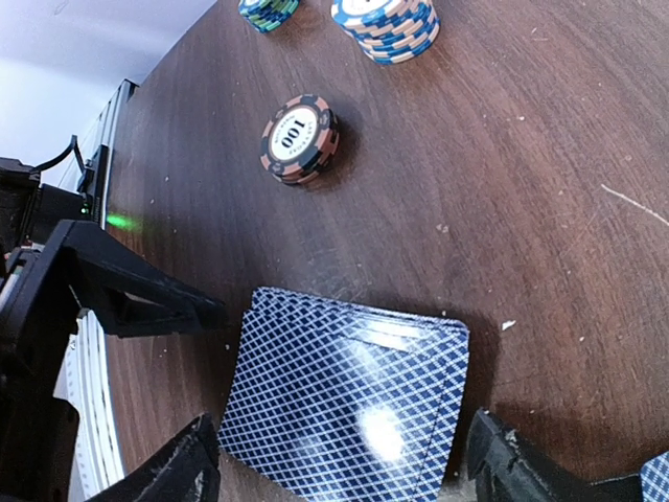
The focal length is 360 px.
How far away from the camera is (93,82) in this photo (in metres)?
0.378

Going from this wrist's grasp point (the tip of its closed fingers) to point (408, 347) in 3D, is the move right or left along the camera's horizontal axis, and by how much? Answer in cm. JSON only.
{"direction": "right", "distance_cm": 1.9}

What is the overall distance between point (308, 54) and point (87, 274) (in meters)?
0.161

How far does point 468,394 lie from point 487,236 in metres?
0.051

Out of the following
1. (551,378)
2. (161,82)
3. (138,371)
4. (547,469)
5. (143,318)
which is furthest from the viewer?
(161,82)

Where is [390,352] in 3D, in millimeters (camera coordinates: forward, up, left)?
(105, -32, -16)

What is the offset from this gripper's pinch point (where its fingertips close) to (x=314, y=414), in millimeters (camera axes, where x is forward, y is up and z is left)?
(20, -2, 10)

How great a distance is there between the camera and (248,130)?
19.2 centimetres

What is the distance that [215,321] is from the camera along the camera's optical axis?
0.154m

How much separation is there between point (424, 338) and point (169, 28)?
1.502ft

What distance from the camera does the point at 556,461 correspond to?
3.15 inches

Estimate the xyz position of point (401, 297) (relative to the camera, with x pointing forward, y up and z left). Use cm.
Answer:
(12.1, -1.7, -2.2)

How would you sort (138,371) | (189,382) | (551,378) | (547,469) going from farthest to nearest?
(138,371)
(189,382)
(551,378)
(547,469)

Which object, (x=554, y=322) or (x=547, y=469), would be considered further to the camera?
(x=554, y=322)

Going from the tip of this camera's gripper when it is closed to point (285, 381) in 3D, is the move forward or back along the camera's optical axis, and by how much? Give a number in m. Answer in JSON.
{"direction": "forward", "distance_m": 0.030}

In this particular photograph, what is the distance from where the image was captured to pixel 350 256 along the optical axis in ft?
0.447

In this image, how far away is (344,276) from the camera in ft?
0.445

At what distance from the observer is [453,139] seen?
0.403ft

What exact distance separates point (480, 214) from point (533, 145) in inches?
1.24

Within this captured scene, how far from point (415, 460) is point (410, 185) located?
0.310ft

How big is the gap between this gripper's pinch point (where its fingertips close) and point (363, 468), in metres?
0.018

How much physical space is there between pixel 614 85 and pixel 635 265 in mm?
65

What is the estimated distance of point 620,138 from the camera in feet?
0.290

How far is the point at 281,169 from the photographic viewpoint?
14.8 cm

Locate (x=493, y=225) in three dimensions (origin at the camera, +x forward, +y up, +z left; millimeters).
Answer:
(109, 8, -50)

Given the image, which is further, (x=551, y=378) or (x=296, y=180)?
(x=296, y=180)
